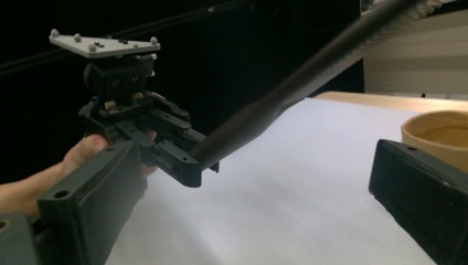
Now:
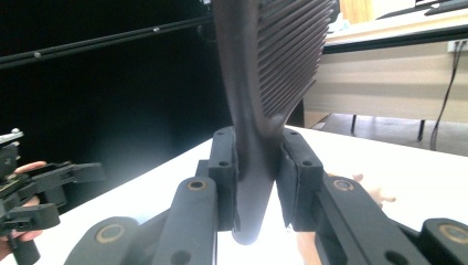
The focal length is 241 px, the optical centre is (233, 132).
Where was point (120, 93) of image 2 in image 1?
[178, 73]
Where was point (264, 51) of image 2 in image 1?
moved
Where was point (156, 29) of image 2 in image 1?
[211, 9]
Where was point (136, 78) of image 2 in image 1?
[191, 59]
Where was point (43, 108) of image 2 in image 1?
hidden
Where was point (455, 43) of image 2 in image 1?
out of view
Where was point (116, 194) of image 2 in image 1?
hidden
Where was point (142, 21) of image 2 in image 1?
[198, 2]
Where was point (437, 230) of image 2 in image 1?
on the gripper
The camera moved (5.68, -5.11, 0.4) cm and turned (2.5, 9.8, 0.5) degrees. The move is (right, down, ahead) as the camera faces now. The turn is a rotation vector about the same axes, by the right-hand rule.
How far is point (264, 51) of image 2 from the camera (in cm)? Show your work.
Same point in image 1: it moved, so can't triangulate
Depth ≈ 6.2 cm
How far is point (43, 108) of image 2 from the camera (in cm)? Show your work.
Same point in image 1: hidden, so can't triangulate
Depth ≈ 96.0 cm
